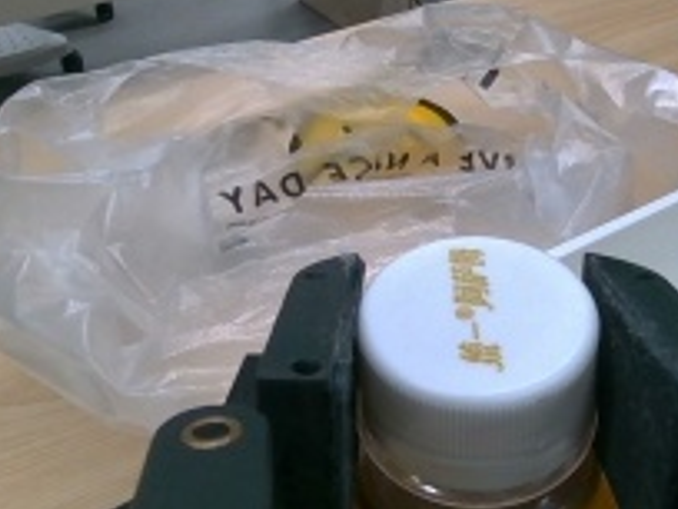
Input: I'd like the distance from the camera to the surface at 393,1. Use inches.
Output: 69.0 inches
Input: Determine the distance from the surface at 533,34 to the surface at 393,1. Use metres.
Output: 1.487 metres
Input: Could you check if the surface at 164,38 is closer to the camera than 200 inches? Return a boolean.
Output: True
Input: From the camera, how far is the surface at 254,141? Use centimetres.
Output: 35.9 centimetres
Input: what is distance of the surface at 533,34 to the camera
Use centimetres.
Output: 35.3 centimetres
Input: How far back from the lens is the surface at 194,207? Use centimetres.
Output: 32.8 centimetres
